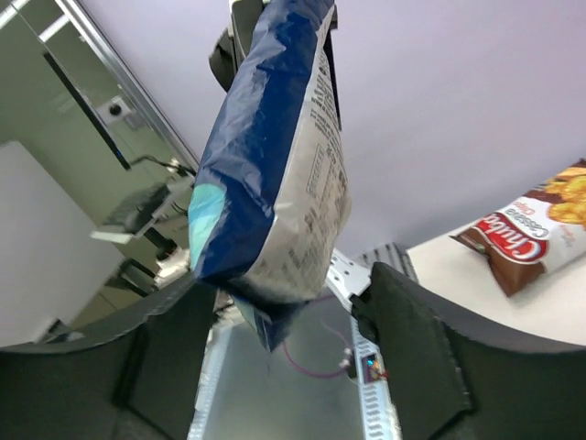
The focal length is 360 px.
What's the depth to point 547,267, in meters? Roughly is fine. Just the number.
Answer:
0.55
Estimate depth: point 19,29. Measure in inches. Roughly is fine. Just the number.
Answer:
81
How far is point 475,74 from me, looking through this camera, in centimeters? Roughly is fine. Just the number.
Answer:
67
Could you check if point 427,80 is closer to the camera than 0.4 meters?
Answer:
No.
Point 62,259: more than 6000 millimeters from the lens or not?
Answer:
No.
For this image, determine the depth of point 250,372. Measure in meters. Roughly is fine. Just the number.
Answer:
0.77
